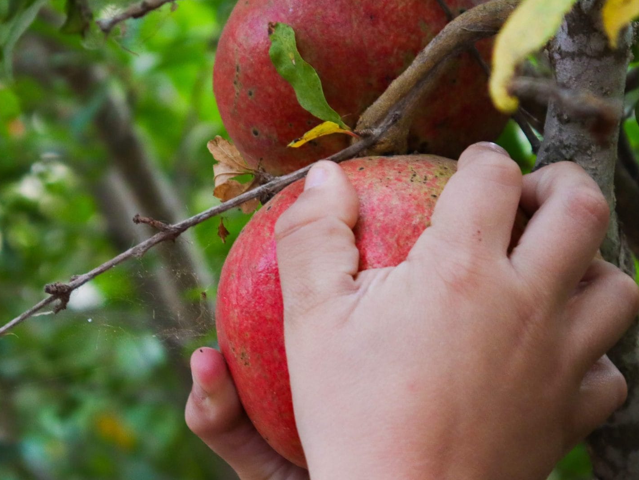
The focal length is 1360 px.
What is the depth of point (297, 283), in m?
0.359
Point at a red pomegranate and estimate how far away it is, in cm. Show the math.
Position in the image: (261, 282)
Opposite edges: (234, 381), (408, 155)
Span in the image = √((408 - 234)² + (381 - 155)²) = 285 px
Real span ≈ 8.0 cm
Depth = focal length × real span / span in the image = 1360 × 8.0 / 285 = 38.2 cm
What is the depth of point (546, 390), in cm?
35.5
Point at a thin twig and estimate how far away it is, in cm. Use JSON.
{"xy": [169, 231], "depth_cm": 38.0}
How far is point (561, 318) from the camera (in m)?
0.359
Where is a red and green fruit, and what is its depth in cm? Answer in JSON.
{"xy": [351, 49], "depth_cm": 39.8}
